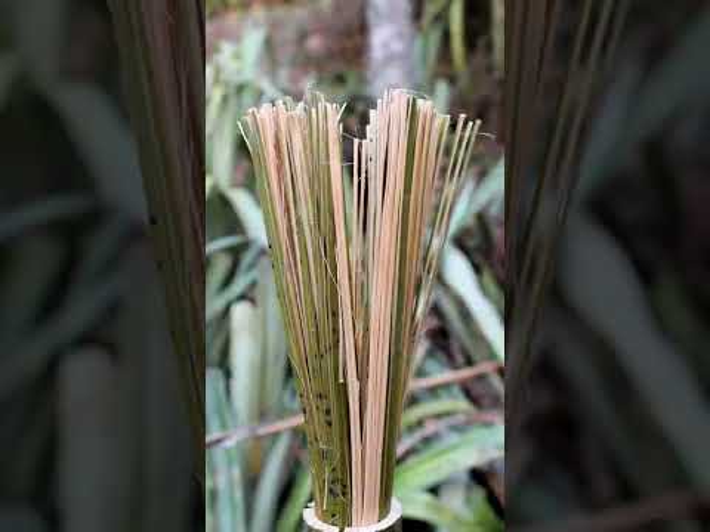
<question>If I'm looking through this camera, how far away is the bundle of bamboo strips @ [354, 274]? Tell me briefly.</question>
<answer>Around 559 mm.</answer>
